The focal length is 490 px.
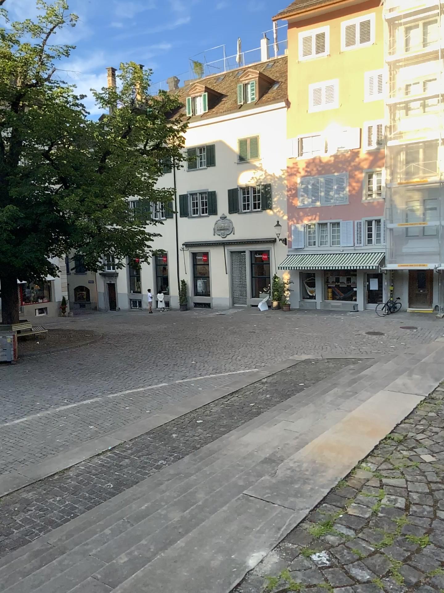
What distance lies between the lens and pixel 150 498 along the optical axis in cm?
337

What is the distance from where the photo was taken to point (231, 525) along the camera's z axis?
85.3 inches

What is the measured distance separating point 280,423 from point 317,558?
243cm

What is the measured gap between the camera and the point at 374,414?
340cm

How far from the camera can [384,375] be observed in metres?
4.55

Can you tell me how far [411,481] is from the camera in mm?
2537

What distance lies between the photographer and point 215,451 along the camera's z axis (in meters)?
4.19

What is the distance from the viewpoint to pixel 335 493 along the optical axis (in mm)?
2428

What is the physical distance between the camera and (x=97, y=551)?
249cm

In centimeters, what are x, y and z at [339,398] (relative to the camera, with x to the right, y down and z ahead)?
(106, 96, 438)

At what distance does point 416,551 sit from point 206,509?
101cm

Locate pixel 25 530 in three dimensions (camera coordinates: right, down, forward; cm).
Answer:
(-155, 190, 389)

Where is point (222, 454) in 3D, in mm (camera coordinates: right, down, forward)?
(8, 1298, 3904)

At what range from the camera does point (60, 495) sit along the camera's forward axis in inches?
188
